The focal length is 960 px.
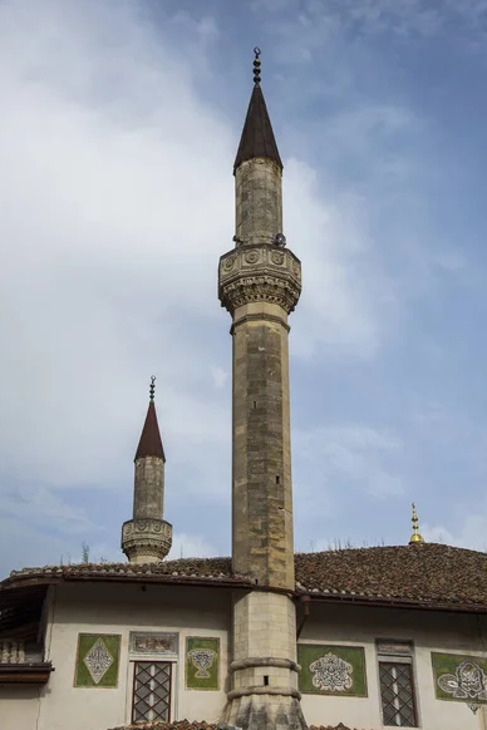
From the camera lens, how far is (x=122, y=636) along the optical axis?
1638 centimetres

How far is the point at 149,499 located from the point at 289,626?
1263 cm

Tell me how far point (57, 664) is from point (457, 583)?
772 centimetres

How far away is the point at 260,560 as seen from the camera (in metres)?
16.9

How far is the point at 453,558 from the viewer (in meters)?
20.8

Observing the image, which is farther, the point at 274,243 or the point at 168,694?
the point at 274,243

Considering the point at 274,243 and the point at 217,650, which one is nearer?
the point at 217,650

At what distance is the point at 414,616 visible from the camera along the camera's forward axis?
17686 millimetres

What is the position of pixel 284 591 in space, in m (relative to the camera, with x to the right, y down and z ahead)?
(0.71, 3.93, 16.65)

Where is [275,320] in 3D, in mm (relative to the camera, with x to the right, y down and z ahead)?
(644, -897, 19315)

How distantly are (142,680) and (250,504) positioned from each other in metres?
3.55

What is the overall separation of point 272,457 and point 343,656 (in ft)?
12.3

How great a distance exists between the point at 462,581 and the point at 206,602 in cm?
526

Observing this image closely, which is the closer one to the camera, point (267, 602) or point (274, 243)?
point (267, 602)

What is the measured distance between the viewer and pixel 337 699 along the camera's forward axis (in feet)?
54.7

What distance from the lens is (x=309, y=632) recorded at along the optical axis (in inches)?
675

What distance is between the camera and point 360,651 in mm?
17152

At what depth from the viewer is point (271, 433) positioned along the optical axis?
17983 mm

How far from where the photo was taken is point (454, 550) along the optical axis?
21657mm

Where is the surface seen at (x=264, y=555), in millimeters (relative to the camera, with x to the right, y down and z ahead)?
(365, 3349, 16902)

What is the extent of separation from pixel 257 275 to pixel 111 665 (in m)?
8.05
